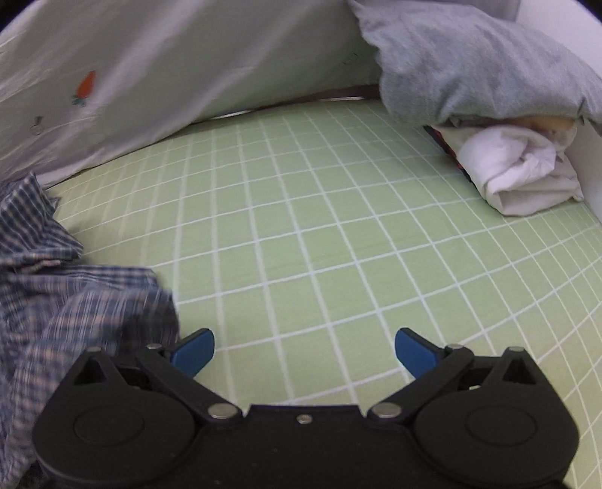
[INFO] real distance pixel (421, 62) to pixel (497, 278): 21.8cm
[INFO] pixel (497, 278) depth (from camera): 20.9cm
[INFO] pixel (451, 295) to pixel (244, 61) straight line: 39.4cm
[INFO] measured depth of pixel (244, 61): 32.4cm
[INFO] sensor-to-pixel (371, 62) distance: 37.9cm
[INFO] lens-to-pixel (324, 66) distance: 36.8cm
